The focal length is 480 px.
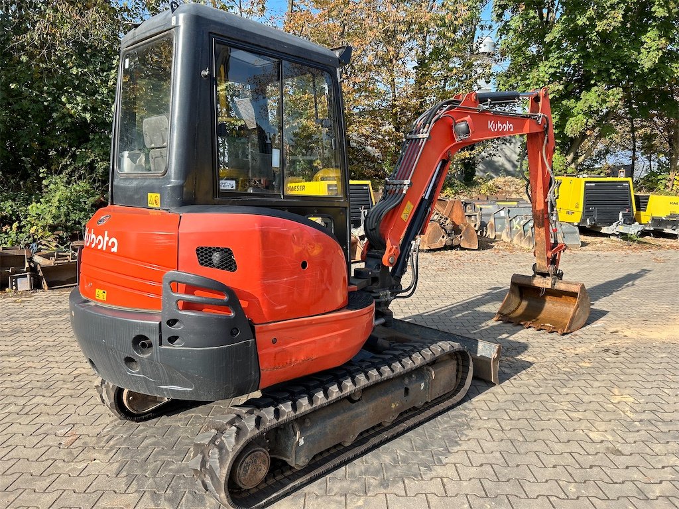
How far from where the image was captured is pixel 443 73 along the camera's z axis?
1808 cm

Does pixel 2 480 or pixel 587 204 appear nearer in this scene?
pixel 2 480

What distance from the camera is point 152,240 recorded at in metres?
2.62

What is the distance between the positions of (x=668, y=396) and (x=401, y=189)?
306 centimetres

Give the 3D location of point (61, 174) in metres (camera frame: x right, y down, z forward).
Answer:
(-6.48, -1.87, 11.09)

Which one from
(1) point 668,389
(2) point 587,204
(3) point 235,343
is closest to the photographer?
(3) point 235,343

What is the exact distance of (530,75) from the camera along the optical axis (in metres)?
19.2

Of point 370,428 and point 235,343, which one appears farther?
point 370,428

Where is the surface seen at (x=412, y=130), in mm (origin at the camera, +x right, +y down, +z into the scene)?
(692, -1168, 4488)

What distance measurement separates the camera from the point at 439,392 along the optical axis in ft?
13.3

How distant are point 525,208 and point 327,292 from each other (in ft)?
42.3

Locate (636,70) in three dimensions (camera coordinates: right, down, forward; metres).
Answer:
(10.91, -6.77, 17.47)

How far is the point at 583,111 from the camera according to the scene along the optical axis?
18.0 metres

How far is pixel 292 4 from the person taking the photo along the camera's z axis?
734 inches

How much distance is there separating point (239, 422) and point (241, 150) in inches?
65.7

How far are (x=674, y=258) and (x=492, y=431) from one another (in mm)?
11462

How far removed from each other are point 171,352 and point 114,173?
147 cm

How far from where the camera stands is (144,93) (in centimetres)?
312

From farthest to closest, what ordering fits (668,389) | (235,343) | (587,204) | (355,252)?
(587,204), (355,252), (668,389), (235,343)

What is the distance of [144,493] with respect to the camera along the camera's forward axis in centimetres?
295

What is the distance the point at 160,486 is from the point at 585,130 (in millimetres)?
20335

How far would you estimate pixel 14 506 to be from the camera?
9.26 ft

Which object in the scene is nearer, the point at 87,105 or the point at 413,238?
the point at 413,238
